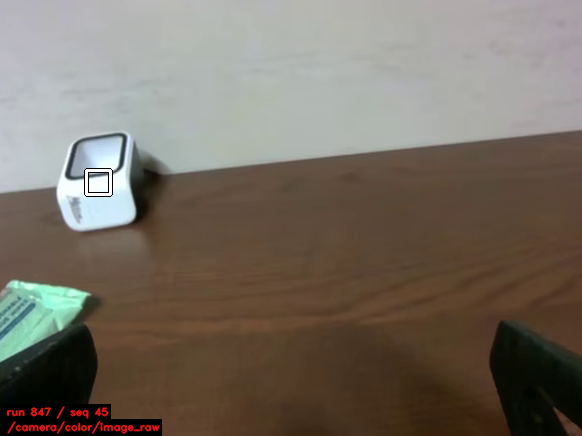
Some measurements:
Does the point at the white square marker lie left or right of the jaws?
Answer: Left
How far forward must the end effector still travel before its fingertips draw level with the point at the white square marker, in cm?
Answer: Roughly 36.4 cm
